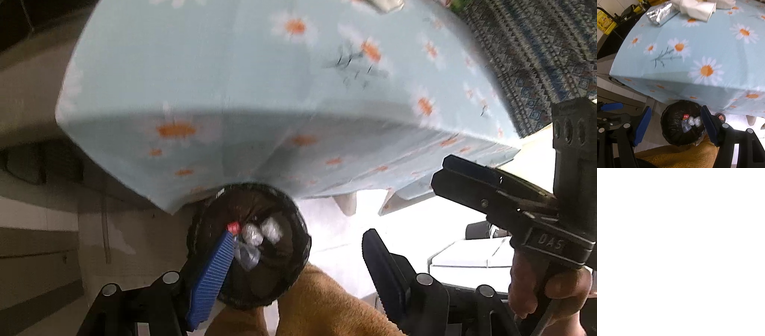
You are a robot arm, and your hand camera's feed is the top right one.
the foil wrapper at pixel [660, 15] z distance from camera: 19.1 centimeters
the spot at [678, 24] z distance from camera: 20.7 centimeters
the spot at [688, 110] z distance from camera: 55.4 centimeters
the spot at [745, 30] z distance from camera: 14.1 centimeters
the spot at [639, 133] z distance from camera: 7.3 centimeters
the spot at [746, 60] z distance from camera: 12.3 centimeters
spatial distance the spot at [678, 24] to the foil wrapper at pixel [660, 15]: 5.7 centimeters
